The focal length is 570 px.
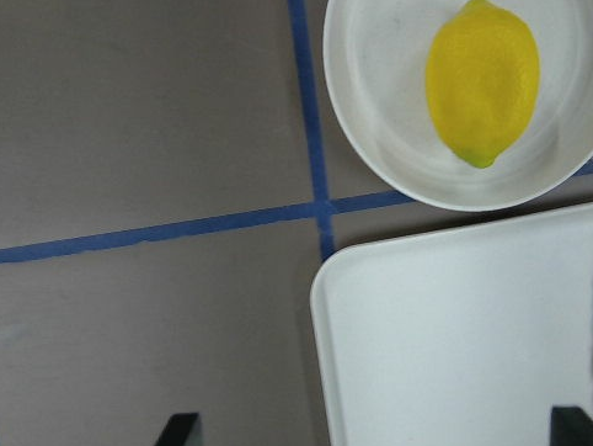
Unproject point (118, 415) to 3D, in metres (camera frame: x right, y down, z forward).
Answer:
(-0.120, 0.130, 0.396)

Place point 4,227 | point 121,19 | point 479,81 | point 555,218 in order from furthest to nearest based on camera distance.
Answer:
1. point 555,218
2. point 4,227
3. point 121,19
4. point 479,81

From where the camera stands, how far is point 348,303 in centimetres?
38.8

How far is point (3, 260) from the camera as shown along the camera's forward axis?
36.6 cm

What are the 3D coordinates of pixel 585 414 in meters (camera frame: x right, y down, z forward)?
(0.069, 0.046, 0.134)

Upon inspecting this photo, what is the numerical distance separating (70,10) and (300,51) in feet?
0.441

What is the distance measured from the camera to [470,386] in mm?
411

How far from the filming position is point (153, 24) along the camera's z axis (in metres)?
0.341

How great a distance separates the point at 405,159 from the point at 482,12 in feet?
0.324

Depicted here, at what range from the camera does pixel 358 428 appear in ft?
1.349

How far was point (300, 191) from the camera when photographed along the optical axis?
370 millimetres

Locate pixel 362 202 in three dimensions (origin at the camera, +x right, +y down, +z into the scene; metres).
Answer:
(0.043, -0.013, 0.375)

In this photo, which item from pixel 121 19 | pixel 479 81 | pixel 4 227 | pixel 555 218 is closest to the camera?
pixel 479 81

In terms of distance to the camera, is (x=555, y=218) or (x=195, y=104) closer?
(x=195, y=104)

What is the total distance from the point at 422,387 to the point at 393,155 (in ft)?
0.559

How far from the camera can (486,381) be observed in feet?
1.347

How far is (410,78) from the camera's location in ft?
1.160

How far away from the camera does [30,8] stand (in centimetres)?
33.4

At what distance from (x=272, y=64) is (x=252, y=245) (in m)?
0.115

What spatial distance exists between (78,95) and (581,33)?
0.314 metres

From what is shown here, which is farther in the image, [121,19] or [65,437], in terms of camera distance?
[65,437]

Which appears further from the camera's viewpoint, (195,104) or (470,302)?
(470,302)

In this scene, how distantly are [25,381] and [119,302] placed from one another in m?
0.082
